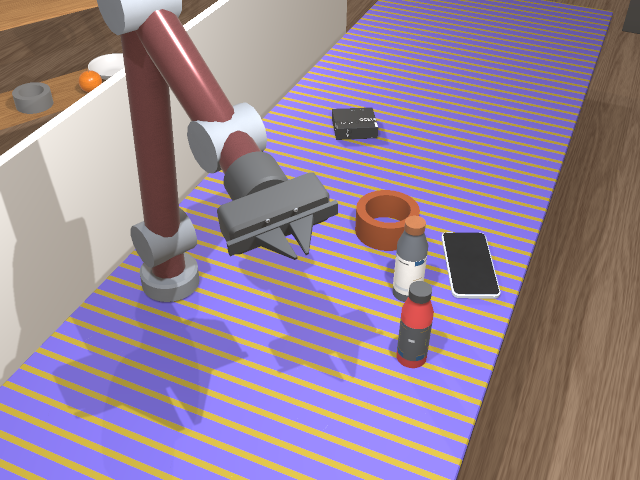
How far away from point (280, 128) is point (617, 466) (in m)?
1.081

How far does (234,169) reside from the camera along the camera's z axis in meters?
0.849

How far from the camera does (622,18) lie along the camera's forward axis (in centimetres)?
364.9

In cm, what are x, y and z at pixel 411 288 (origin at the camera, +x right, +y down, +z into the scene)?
(12.0, 6.3, 97.6)

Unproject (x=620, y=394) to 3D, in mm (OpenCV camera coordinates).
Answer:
(752, 387, 1867)

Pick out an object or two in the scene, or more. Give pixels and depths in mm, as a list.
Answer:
- bottle (410, 257): 1087 mm
- box (354, 123): 1498 mm

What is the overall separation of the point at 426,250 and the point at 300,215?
0.323 meters

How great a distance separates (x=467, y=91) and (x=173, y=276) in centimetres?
85.7

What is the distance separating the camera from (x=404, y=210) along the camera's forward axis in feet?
4.192

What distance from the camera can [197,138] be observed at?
2.969 ft

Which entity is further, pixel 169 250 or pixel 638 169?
pixel 638 169

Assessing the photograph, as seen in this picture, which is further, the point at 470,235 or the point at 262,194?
the point at 470,235

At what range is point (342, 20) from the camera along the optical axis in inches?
91.96

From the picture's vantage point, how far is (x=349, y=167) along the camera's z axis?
1.425 meters

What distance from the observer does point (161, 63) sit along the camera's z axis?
0.862 meters

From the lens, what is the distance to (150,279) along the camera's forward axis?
1.126 m

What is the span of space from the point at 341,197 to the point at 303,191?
1.726ft

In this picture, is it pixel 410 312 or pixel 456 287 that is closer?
pixel 410 312
